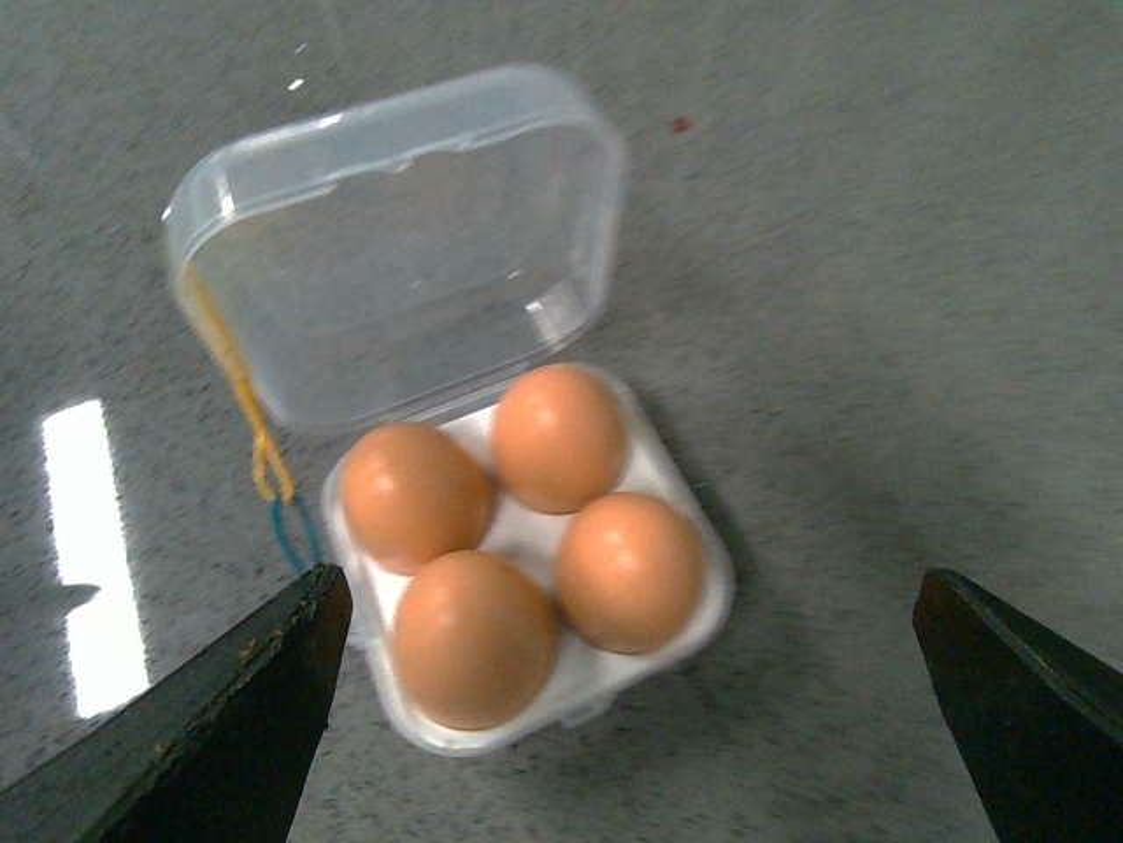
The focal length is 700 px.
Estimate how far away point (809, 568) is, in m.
0.233
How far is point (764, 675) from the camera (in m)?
0.215
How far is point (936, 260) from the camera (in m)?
0.307
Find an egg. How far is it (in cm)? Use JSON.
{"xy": [474, 645], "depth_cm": 15.9}
